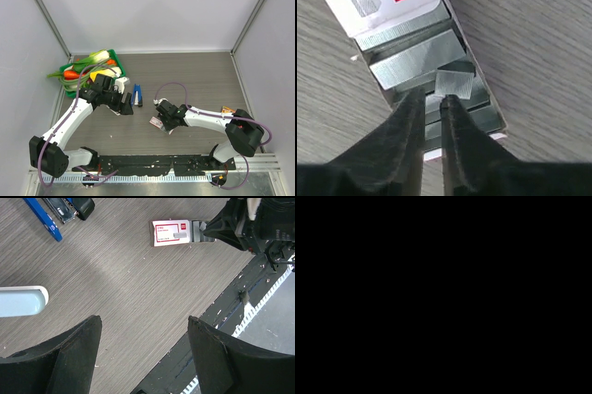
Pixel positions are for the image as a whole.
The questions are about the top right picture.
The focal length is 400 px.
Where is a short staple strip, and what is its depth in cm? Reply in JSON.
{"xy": [454, 83], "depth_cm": 15.3}
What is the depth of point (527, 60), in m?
0.158
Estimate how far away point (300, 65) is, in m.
0.164
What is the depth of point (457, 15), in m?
0.151
